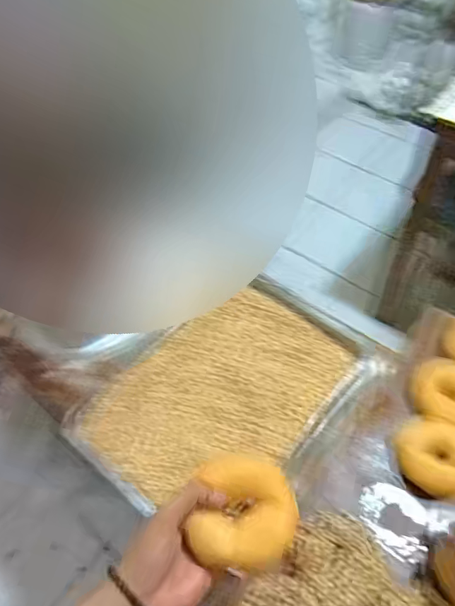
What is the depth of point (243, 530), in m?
0.418
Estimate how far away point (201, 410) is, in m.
0.675
